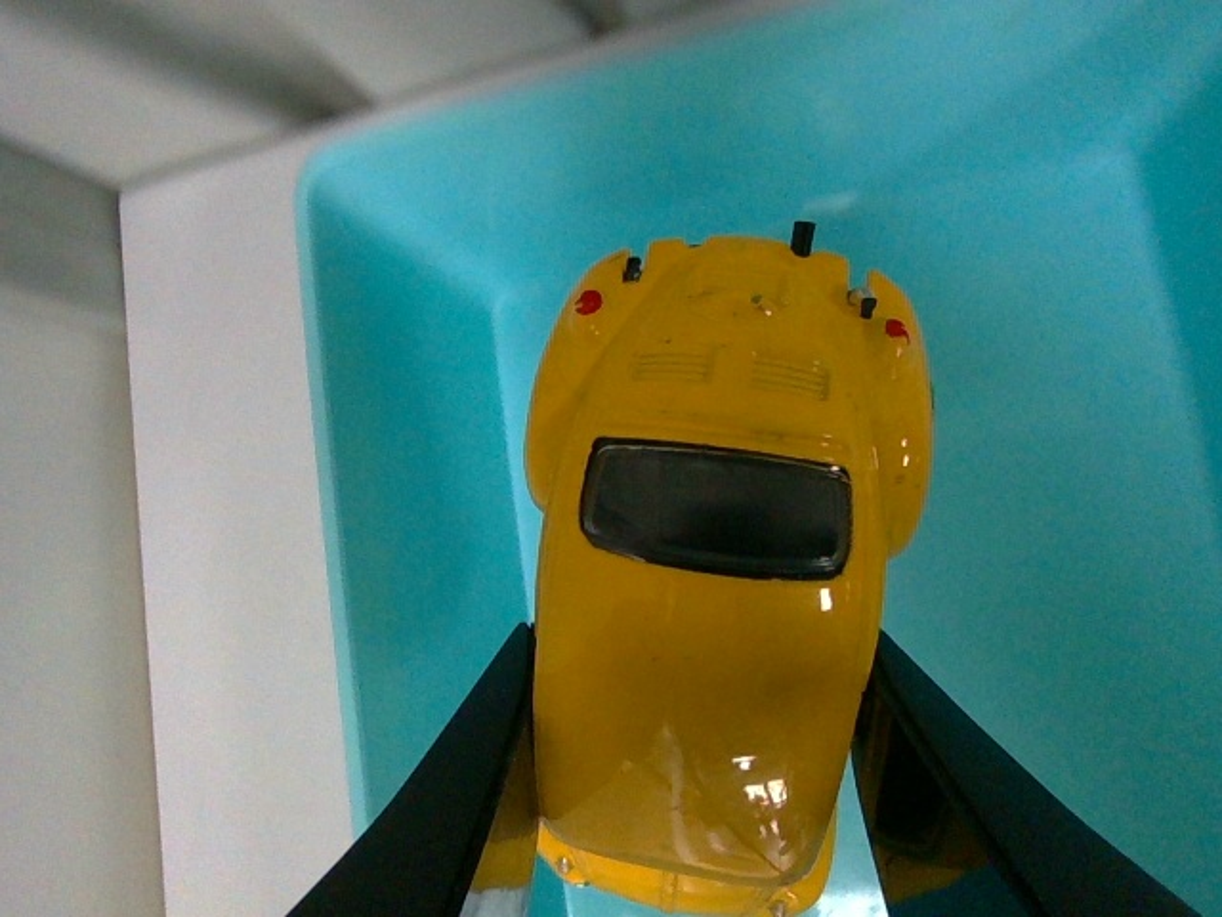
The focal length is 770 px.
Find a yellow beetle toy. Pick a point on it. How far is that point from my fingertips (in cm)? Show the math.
Where the fingertips would meet: pixel (677, 630), depth ≈ 10.2 cm
Yellow beetle toy: pixel (709, 554), depth ≈ 7.4 cm
Ahead = object depth - fingertip depth = 7.4 - 10.2 = -2.8 cm
Right of the fingertips ≈ 0.1 cm
Down from the fingertips ≈ -1.3 cm
Straight-line distance = √(ahead² + right² + down²) = √((-2.8)² + 0.1² + (-1.3)²) = 3.1 cm
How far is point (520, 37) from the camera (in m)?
0.247
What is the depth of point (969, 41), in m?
0.171
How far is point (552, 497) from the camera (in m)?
0.081
